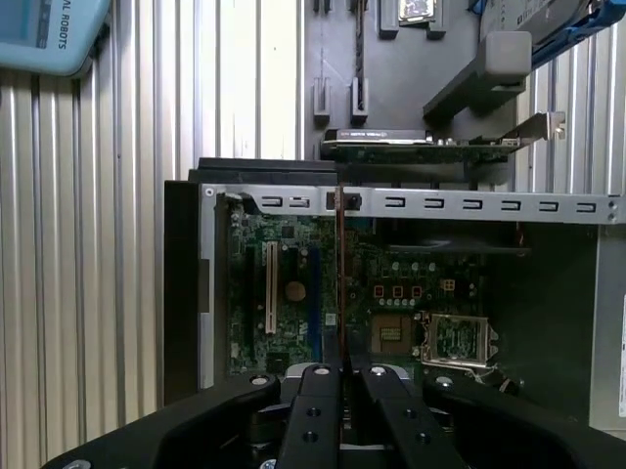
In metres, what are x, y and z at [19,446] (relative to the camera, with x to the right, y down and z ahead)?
(-0.302, 0.212, 0.393)

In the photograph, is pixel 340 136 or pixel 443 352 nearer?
pixel 340 136

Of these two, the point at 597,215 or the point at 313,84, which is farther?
the point at 313,84

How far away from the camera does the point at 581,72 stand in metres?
0.38

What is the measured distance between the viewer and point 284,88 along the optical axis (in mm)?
380

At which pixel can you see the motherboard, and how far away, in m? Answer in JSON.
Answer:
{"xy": [284, 292], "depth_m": 0.374}

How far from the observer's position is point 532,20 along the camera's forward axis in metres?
0.29

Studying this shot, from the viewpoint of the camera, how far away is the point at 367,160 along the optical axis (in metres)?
0.35

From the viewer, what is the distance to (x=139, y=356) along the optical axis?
38.8cm

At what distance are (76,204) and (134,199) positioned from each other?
6.1 cm

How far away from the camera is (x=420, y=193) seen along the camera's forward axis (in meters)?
0.22

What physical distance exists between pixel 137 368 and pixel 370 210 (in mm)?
309

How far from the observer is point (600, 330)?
23.8cm

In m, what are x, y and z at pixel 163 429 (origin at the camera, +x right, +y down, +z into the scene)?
(-0.034, 0.043, 0.086)

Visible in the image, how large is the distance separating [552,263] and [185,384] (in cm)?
26.4

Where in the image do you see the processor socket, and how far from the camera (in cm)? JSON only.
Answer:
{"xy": [457, 337], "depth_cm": 37.8}

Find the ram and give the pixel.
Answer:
(339, 283)

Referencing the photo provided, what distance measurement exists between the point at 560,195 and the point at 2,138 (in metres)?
0.48

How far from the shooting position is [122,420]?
39.1cm

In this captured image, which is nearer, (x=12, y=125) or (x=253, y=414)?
(x=253, y=414)
